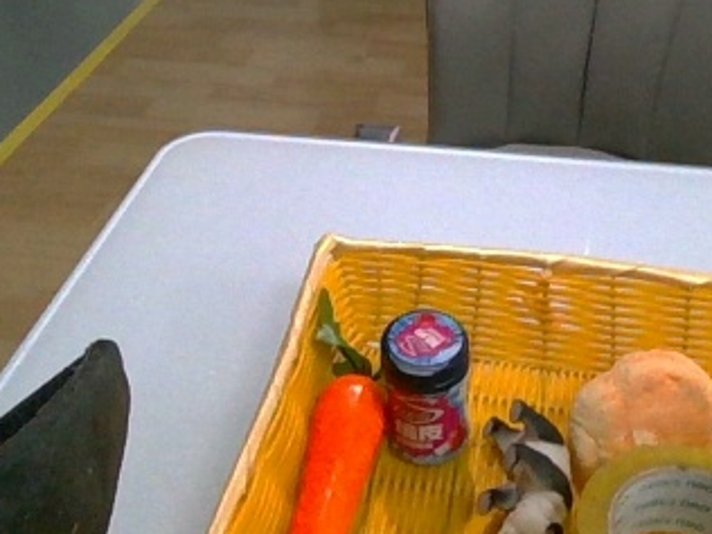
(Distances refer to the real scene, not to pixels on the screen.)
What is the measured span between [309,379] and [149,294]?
0.211 metres

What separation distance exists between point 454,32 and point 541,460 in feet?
2.259

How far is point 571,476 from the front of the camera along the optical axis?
49.1 cm

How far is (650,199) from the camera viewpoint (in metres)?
0.754

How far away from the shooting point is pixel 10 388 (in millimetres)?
590

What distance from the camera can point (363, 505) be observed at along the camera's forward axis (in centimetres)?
48.7

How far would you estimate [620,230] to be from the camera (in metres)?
0.714

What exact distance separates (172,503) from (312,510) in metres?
0.097

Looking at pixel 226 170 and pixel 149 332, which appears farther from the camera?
pixel 226 170

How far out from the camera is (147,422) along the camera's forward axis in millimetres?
562

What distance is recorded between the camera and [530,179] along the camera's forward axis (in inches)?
30.80

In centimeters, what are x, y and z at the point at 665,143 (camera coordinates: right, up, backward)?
(37.2, 14.9, -105.5)

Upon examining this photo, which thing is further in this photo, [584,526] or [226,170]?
[226,170]

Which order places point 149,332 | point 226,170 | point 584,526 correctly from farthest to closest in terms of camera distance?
point 226,170 → point 149,332 → point 584,526

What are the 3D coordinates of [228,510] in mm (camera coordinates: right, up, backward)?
(-56, -107, -411)

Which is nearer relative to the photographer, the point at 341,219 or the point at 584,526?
the point at 584,526

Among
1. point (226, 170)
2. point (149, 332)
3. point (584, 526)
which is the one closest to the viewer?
point (584, 526)

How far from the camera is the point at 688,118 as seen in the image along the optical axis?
1023 mm

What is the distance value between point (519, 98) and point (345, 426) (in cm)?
71.3

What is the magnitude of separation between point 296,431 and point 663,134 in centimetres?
73.9

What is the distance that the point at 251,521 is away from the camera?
1.399ft

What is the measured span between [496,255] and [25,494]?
48.8 cm

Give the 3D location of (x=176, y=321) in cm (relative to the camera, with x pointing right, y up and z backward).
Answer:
(-12.4, -3.7, -64.0)
